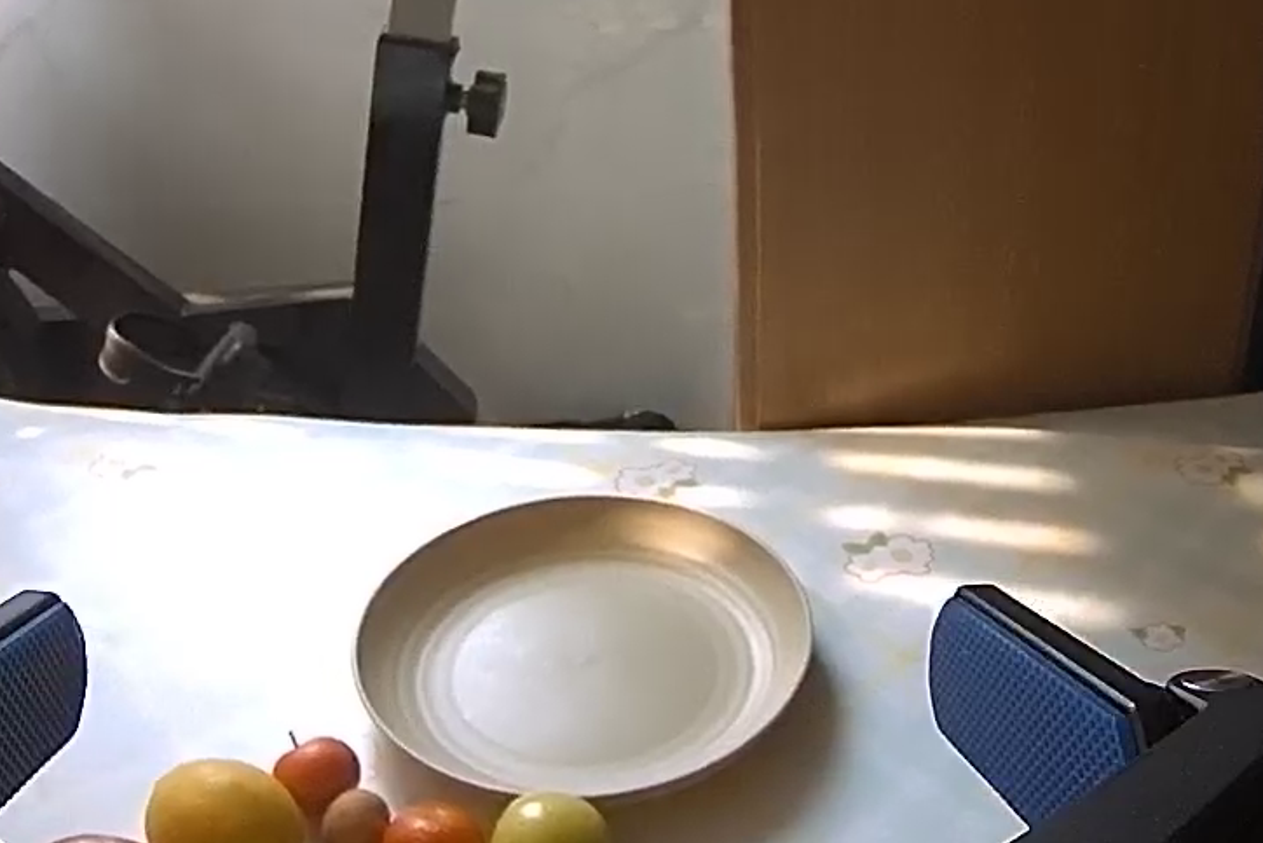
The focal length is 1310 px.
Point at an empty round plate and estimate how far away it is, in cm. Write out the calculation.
Position in the image: (583, 690)
Endpoints: (359, 633), (810, 660)
Apparent size = √((810 − 359)² + (660 − 633)²) = 452 px
Physical size ≈ 19.6 cm
Distance = focal length × physical size / apparent size = 1310 × 19.6 / 452 = 56.8 cm
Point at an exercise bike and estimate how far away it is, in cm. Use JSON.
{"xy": [405, 194], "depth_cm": 106.1}
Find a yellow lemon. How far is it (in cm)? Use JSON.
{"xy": [222, 829], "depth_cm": 43.2}
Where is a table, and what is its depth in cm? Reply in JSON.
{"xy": [1176, 524], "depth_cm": 59.2}
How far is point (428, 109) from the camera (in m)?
1.026
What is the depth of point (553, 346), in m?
1.430
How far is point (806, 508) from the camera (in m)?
0.647
